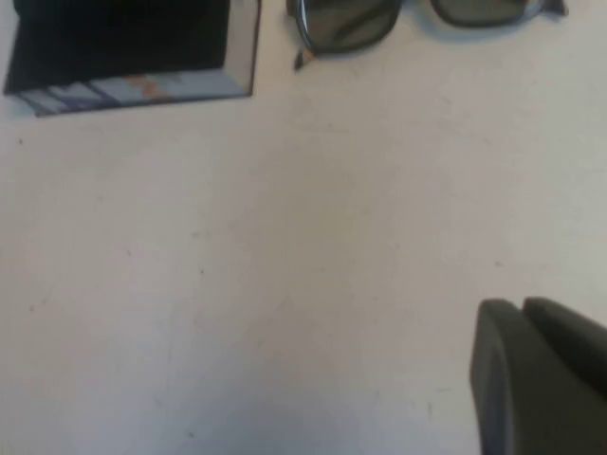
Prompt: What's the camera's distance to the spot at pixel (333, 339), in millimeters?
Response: about 321 mm

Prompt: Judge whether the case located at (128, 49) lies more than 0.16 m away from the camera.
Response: yes

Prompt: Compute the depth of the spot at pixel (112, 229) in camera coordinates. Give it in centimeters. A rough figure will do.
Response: about 38 cm

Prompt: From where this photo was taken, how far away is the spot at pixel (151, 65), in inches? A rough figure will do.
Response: about 14 in

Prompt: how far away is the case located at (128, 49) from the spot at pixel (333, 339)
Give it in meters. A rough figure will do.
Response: about 0.22 m

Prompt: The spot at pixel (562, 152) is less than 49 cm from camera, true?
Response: yes

